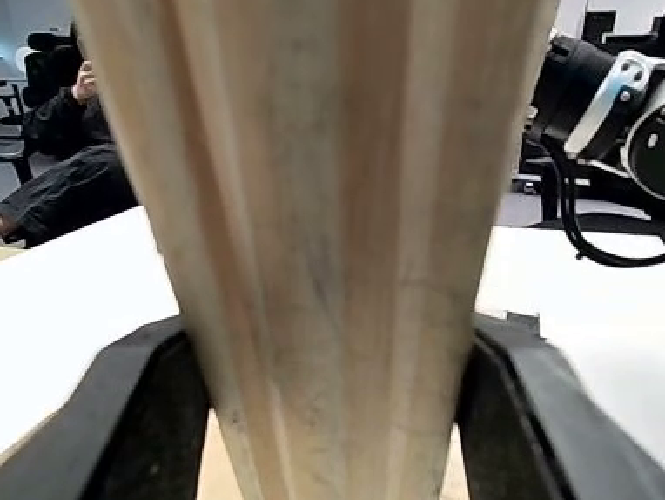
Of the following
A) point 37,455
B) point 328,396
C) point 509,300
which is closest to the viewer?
point 37,455

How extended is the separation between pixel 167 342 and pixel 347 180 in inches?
1.48

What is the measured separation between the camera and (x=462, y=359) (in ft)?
0.254

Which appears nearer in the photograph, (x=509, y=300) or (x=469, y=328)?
(x=469, y=328)

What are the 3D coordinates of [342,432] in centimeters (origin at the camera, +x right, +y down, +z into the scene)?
(0.2, 3.0, 8.4)

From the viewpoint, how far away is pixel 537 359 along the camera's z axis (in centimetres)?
7.2

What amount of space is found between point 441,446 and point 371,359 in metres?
0.023

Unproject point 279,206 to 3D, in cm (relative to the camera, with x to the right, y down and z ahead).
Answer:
(-0.6, -0.5, 6.4)

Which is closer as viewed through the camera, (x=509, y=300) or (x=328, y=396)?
(x=328, y=396)

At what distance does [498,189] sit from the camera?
2.47 inches

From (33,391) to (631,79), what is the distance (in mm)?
407

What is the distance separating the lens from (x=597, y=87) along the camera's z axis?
320 millimetres

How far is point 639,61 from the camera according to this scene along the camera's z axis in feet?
1.046

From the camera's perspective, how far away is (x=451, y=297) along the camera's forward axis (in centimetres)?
7.0

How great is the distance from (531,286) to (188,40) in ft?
1.568

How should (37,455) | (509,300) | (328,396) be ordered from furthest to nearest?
1. (509,300)
2. (328,396)
3. (37,455)

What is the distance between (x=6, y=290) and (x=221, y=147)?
472 mm

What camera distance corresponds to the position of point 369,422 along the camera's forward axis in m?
0.083

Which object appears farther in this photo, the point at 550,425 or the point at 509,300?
the point at 509,300

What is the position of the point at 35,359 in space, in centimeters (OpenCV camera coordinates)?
(-20.5, 7.6, 35.6)

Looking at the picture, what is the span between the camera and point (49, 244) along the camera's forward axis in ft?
1.783

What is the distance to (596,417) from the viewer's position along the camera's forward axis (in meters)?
0.062
